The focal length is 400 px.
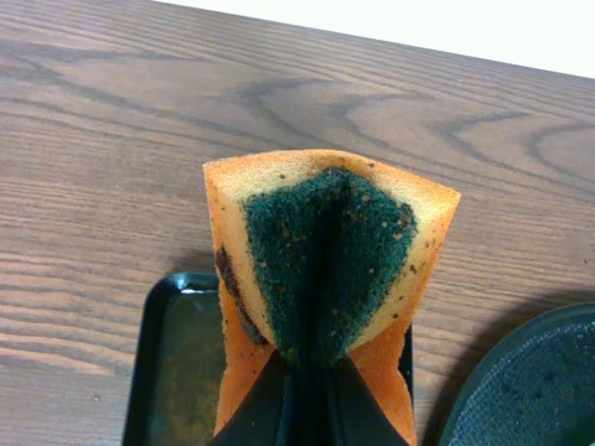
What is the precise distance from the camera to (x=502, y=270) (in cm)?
35.7

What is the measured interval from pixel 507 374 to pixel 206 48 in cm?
40.3

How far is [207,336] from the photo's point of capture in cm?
30.6

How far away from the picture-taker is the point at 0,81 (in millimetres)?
362

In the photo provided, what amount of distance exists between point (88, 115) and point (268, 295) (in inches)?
13.85

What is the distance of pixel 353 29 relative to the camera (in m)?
0.41

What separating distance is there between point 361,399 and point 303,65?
1.271 feet

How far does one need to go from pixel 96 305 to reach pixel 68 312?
0.02 m

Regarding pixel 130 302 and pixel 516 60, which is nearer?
pixel 130 302

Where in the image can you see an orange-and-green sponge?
(329, 253)

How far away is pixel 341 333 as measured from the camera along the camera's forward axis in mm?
79

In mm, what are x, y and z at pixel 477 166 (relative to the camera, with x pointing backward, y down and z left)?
(-390, -55, -177)

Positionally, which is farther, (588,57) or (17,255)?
(588,57)

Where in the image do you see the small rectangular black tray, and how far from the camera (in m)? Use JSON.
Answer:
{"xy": [174, 371], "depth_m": 0.295}

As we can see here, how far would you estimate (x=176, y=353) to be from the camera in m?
0.30

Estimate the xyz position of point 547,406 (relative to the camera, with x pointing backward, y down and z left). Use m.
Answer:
(-0.319, 0.150, -0.204)

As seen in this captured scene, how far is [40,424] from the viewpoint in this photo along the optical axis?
0.28 m

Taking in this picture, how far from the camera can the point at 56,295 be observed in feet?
1.01

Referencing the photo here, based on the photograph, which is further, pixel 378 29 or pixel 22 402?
pixel 378 29
